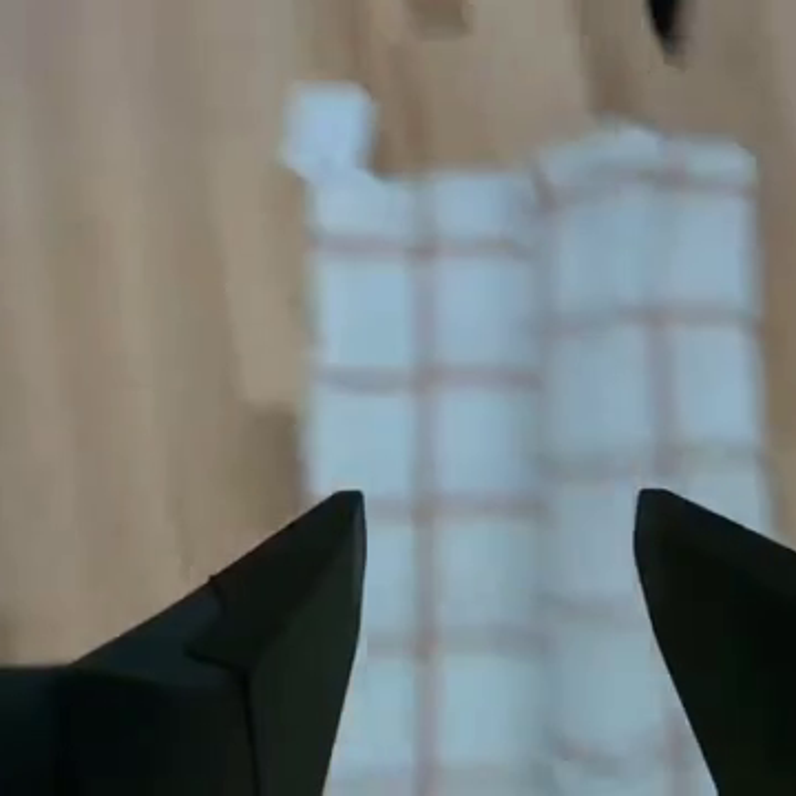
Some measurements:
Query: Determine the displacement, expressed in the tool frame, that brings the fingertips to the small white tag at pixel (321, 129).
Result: Left: 0.066 m, up: 0.063 m, forward: 0.249 m
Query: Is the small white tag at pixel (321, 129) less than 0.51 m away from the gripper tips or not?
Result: Yes
